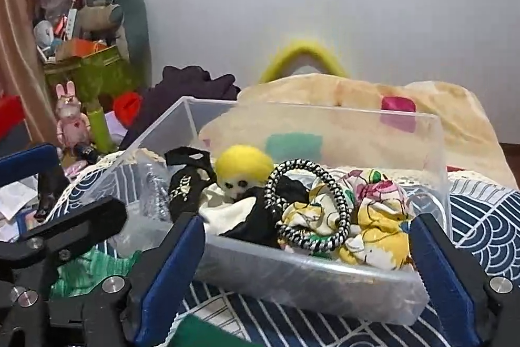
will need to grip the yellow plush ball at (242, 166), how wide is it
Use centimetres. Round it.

Approx. 5cm.

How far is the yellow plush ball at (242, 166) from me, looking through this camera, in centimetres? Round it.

Approx. 25cm.

